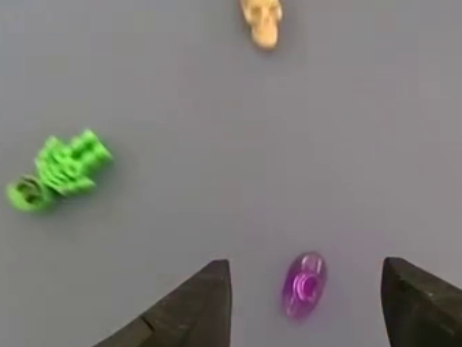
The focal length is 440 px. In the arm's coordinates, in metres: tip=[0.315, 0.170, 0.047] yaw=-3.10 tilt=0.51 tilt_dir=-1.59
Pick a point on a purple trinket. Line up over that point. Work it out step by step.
Purple trinket: pixel (304, 284)
Where the gripper would land: (288, 285)
Gap right in the picture ≈ 0.005 m
Gap up in the picture ≈ 0.001 m
Picture right, in the arm's axes = (cos(yaw), sin(yaw)) = (cos(-3.10), sin(-3.10)) = (-0.999, -0.042)
Picture up, in the arm's axes = (-sin(yaw), cos(yaw)) = (0.042, -0.999)
Move = gap right · picture right + gap up · picture up = 0.005 · (-0.999, -0.042) + 0.001 · (0.042, -0.999) = (-0.005, -0.001) m
New position = tip + move = (0.315, 0.170) + (-0.005, -0.001) = (0.310, 0.169) m
Length of the move = √((-0.005)² + (-0.001)²) = 0.005 m
Lined up already (within 0.02 m)? 0.005 < 0.02, so yes
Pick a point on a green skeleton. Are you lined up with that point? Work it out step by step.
Green skeleton: pixel (55, 168)
Where the gripper would land: (288, 285)
Gap right in the picture ≈ -0.080 m
Gap up in the picture ≈ 0.038 m
Picture right, in the arm's axes = (cos(yaw), sin(yaw)) = (cos(-3.10), sin(-3.10)) = (-0.999, -0.042)
Picture up, in the arm's axes = (-sin(yaw), cos(yaw)) = (0.042, -0.999)
Move = gap right · picture right + gap up · picture up = -0.080 · (-0.999, -0.042) + 0.038 · (0.042, -0.999) = (0.082, -0.035) m
New position = tip + move = (0.315, 0.170) + (0.082, -0.035) = (0.397, 0.135) m
Length of the move = √(0.082² + (-0.035)²) = 0.089 m
Lined up (within 0.02 m)? 0.089 ≥ 0.02, so no
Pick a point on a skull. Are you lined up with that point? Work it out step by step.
Skull: pixel (261, 7)
Where the gripper would land: (288, 285)
Gap right in the picture ≈ -0.011 m
Gap up in the picture ≈ 0.100 m
Picture right, in the arm's axes = (cos(yaw), sin(yaw)) = (cos(-3.10), sin(-3.10)) = (-0.999, -0.042)
Picture up, in the arm's axes = (-sin(yaw), cos(yaw)) = (0.042, -0.999)
Move = gap right · picture right + gap up · picture up = -0.011 · (-0.999, -0.042) + 0.100 · (0.042, -0.999) = (0.015, -0.099) m
New position = tip + move = (0.315, 0.170) + (0.015, -0.099) = (0.330, 0.071) m
Length of the move = √(0.015² + (-0.099)²) = 0.100 m
Lined up (within 0.02 m)? 0.100 ≥ 0.02, so no
